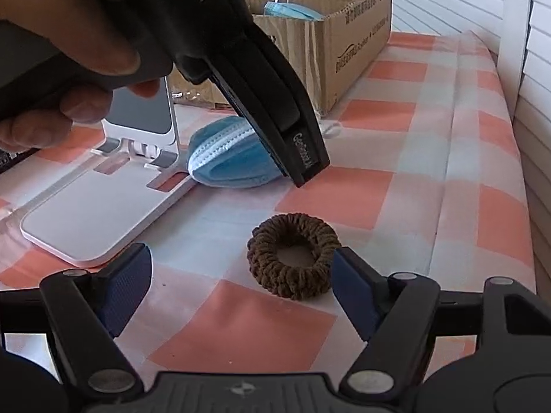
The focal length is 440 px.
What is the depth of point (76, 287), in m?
0.088
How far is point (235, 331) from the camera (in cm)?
16.7
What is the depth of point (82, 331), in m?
0.070
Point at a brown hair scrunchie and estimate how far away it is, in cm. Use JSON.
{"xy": [281, 231], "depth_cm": 20.2}
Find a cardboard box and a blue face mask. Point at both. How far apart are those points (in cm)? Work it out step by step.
Cardboard box: at (331, 50), depth ≈ 31.5 cm
Blue face mask: at (226, 151), depth ≈ 25.1 cm
Offset in the image plane ≈ 10.6 cm
Depth offset = 31.5 − 25.1 = 6.4 cm
Straight-line distance = √(offset in the image plane² + depth offset²) = √(10.6² + 6.4²) = 12.4 cm
